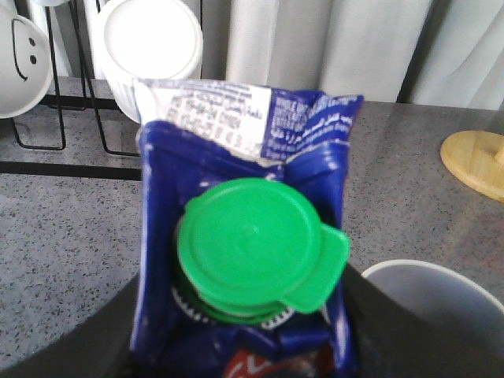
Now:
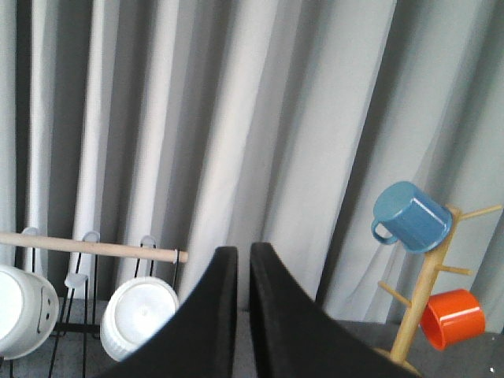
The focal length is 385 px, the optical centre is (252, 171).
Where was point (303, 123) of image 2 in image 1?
out of view
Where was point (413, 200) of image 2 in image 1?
out of view
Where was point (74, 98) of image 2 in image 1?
out of view
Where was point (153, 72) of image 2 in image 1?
out of view
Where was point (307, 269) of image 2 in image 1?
[396, 35]
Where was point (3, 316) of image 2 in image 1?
out of view
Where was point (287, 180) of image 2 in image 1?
out of view
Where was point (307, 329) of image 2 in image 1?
on the gripper
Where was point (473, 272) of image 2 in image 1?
out of view
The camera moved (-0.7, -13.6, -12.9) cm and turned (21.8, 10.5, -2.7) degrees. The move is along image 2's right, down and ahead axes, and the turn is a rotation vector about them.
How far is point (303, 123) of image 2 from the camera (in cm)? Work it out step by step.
Same point in image 1: out of view, so can't triangulate
Estimated depth ≈ 60.2 cm
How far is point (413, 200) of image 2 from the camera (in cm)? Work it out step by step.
Same point in image 1: out of view, so can't triangulate
Estimated depth ≈ 48.7 cm
